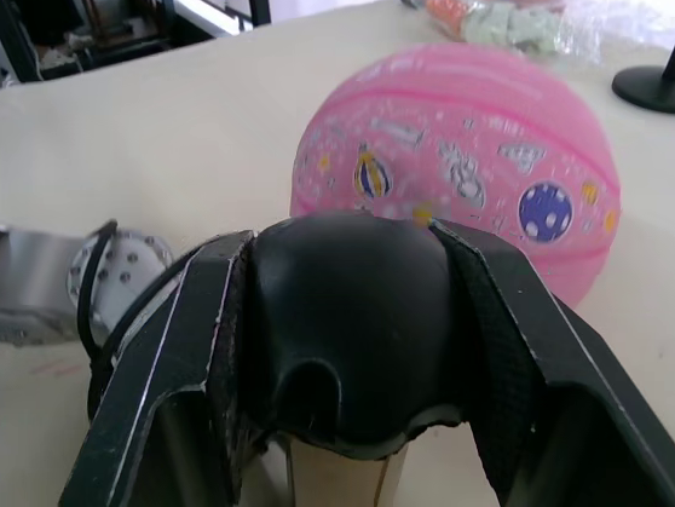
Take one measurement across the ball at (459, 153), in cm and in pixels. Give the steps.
Actual size ≈ 16.6 cm
Edge pixels: (321, 108), (620, 206)
Size in the image = √((620 - 321)² + (206 - 108)²) = 315 px
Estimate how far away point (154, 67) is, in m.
0.717
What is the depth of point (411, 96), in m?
0.231
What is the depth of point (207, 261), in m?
0.075
